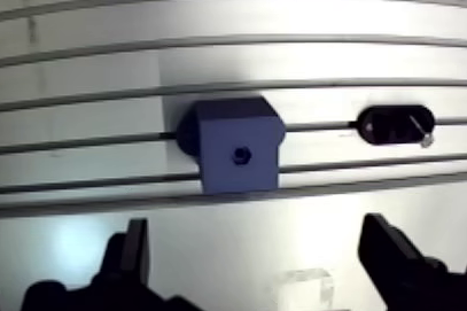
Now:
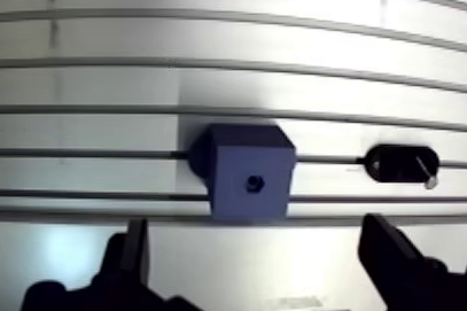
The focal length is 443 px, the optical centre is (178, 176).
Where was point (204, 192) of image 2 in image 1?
[196, 170]
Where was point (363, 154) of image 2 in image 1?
[354, 118]
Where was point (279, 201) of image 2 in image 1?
[269, 173]
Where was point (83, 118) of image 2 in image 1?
[69, 109]
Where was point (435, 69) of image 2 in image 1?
[419, 25]
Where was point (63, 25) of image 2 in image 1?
[40, 21]
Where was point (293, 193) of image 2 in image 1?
[283, 164]
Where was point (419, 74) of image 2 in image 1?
[403, 31]
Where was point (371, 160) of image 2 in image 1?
[363, 123]
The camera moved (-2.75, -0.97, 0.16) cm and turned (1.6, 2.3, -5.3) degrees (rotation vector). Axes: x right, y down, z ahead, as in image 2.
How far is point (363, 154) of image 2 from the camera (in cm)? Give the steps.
Same point in image 1: (354, 118)
Lens distortion: too large to triangulate
Estimated depth ≈ 47.9 cm
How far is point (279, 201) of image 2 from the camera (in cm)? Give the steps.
Same point in image 1: (269, 173)
Lens distortion: small
Corrected for the turn = (269, 173) rotated by (-1.6, -2.3, 5.3) degrees = (250, 193)
Shift in x = 250 − 279 = -29 px
Pixels from centre = 250 − 178 = 72 px
Depth = (focal length × move right − pixels from centre × move ahead) ÷ shift = (443 × (-2.75) − 72 × 0.16) ÷ (-29) = (-1218.25 − 11.52) ÷ (-29) = -1229.77 ÷ (-29) = 42.4 cm
